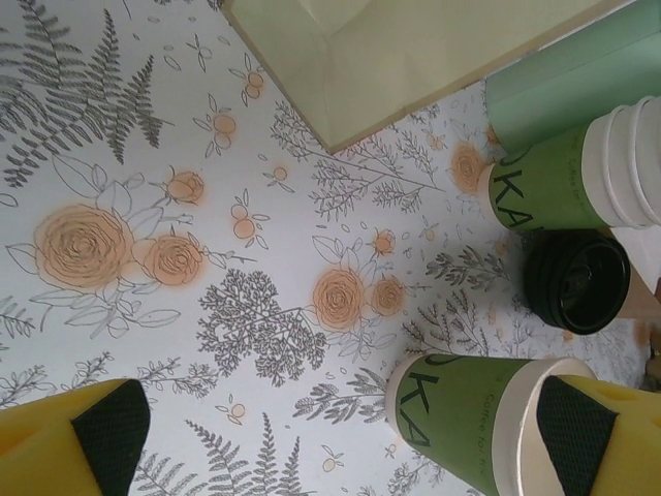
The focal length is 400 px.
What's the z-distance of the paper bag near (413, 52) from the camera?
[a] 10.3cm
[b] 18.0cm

[b]

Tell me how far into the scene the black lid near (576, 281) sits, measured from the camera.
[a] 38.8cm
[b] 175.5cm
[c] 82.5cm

[a]

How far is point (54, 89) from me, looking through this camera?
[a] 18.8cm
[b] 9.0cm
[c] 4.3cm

[a]

